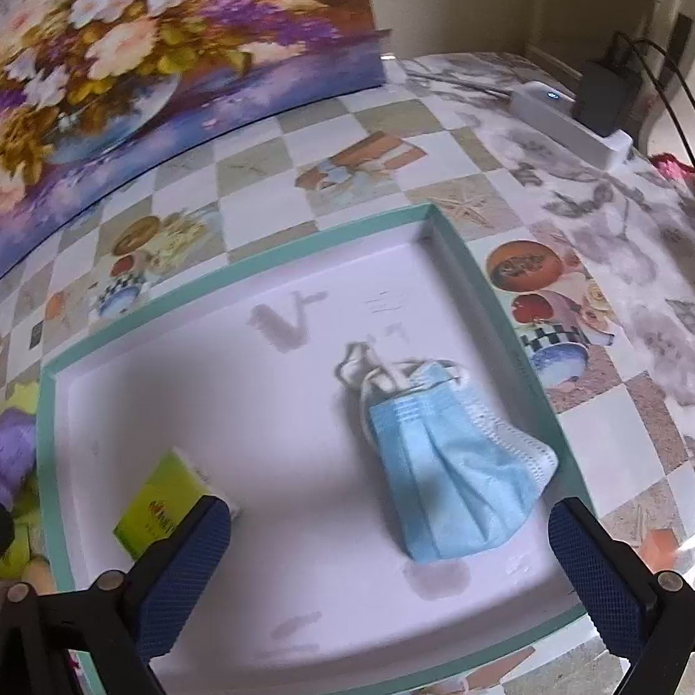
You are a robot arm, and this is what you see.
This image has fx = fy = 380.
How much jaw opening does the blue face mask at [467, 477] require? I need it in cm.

Roughly 6.3 cm

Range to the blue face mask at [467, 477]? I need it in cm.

Roughly 15.9 cm

